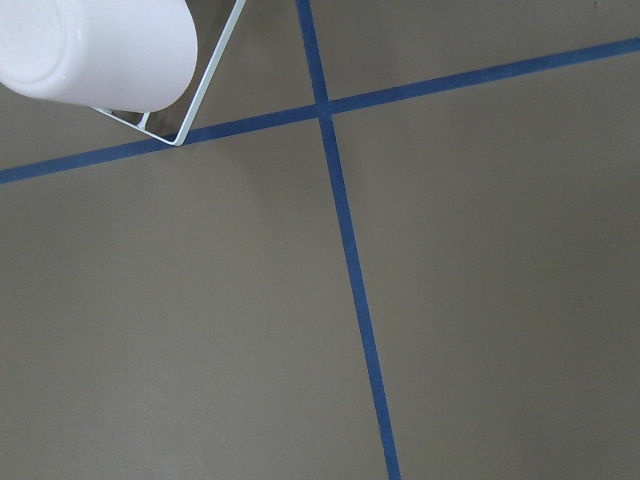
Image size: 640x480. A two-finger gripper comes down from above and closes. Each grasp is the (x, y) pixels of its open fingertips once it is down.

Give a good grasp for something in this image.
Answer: [[188, 77], [219, 92]]

